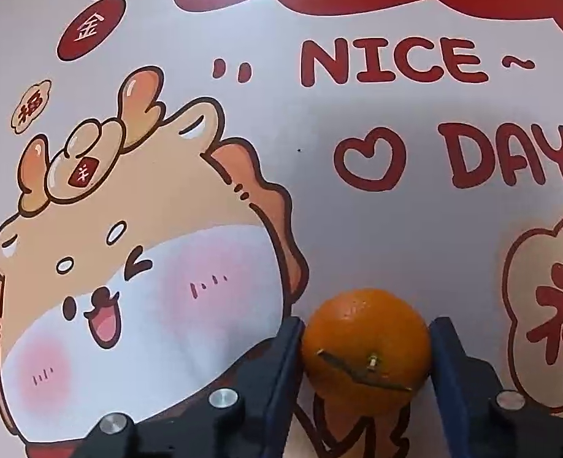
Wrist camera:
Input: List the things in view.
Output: An orange fruit, two dark gripper fingers, and a printed surface with a cartoon animal, a heart, red lettering and Chinese characters.
Input: Depth of the festive printed table cover located at (394, 209) from the viewer, in mm?
Output: Approx. 140 mm
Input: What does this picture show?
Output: A black two-fingered gripper is positioned around an orange citrus fruit, above a surface printed with a cheerful cartoon animal and red lettering.
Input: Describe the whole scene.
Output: A robot gripper's dark fingers reach in from the bottom edge, one on each side of a round orange fruit with a bit of stem. Beneath them is a pale surface decorated with a winking cartoon animal with pink cheeks, along with red lettering, a heart outline and festive Chinese characters.
Input: Would you say point (338, 276) sits under 70 mm away from the camera?
Output: No
Input: In this picture, how far from the camera is point (303, 312), in mm?
Output: Approx. 133 mm
Input: What's the as-the-crow-flies distance from point (57, 178) to the festive printed table cover located at (394, 209), in mm?
Output: Approx. 166 mm
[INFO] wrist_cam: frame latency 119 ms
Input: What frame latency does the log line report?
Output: The log line reports a frame latency of 119 ms.
